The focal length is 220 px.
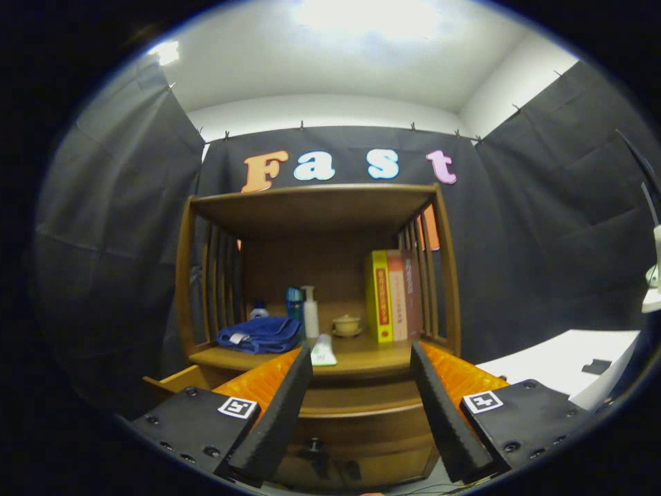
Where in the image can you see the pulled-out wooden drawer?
[354, 430]

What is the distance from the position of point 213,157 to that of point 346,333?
57.63 inches

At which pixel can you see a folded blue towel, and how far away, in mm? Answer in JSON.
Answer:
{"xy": [259, 335], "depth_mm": 522}

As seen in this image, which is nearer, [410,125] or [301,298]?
[301,298]

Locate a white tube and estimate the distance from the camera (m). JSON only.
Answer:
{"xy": [323, 351], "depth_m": 0.478}

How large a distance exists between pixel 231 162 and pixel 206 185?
0.814ft

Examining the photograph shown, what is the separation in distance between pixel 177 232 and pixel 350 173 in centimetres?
105.8

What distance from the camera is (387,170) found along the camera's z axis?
123.1 cm

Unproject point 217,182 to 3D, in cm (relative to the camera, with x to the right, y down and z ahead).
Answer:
(-70.7, -45.3, 118.4)

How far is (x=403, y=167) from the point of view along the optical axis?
4.019ft

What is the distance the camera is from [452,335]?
0.364m

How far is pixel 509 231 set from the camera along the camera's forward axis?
954mm

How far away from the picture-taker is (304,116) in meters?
1.499

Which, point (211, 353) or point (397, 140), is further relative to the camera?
point (397, 140)

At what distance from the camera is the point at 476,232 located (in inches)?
40.12

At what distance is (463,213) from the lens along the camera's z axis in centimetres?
108.6

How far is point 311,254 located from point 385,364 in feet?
1.661

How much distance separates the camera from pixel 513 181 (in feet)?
2.978

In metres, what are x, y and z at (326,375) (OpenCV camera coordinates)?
(-0.017, 0.290, 0.375)

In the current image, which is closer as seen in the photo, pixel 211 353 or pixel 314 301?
pixel 211 353
